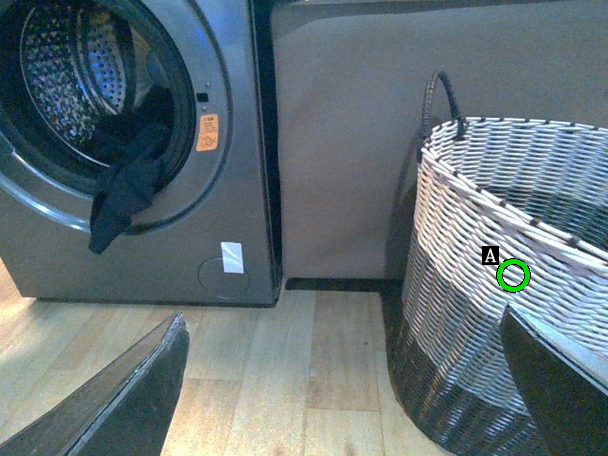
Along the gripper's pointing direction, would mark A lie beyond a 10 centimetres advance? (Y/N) Y
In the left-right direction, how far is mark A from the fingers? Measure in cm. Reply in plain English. 20.7 centimetres to the right, more or less.
